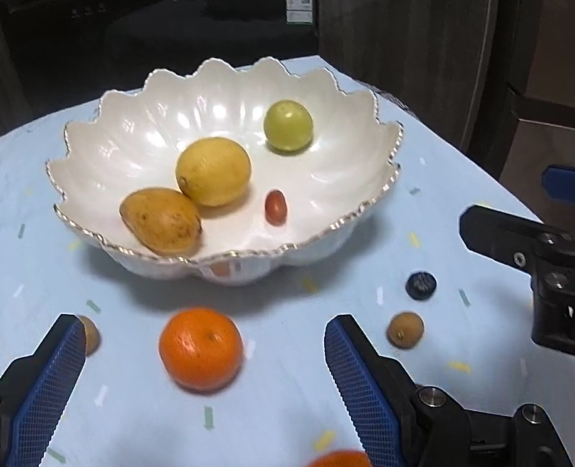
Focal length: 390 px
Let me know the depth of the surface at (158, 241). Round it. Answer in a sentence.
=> The surface at (158, 241) has a depth from the camera of 10 in.
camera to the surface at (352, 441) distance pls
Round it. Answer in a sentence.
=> Measured from the camera, the surface at (352, 441) is 7 in away.
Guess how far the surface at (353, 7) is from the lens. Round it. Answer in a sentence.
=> The camera sees the surface at (353, 7) at a depth of 22 in.
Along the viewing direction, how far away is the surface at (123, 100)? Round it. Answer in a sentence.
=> The surface at (123, 100) sits 14 in from the camera.
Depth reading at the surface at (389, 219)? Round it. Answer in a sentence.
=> Seen from the camera, the surface at (389, 219) lies at a depth of 12 in.
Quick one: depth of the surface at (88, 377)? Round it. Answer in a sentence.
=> The range from the camera to the surface at (88, 377) is 8 in.
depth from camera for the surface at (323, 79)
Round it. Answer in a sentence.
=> The z-distance from the camera to the surface at (323, 79) is 14 in.
